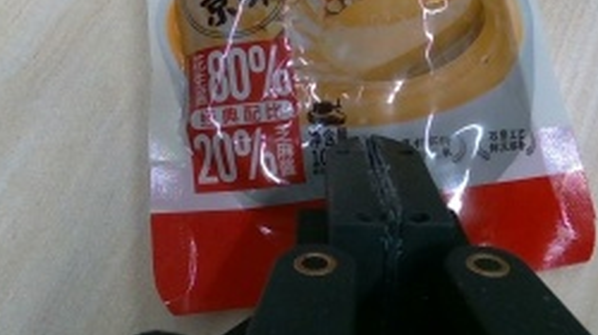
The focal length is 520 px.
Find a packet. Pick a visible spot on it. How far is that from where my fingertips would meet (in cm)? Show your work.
Where the fingertips would meet: pixel (367, 183), depth ≈ 11.4 cm
Packet: pixel (345, 25), depth ≈ 11.1 cm
Ahead = object depth - fingertip depth = 11.1 - 11.4 = -0.3 cm
Right of the fingertips ≈ -0.5 cm
Down from the fingertips ≈ -3.4 cm
Straight-line distance = √(ahead² + right² + down²) = √((-0.3)² + (-0.5)² + (-3.4)²) = 3.4 cm
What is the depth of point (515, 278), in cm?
6.5
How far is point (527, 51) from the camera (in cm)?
12.7
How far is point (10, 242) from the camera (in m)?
0.105
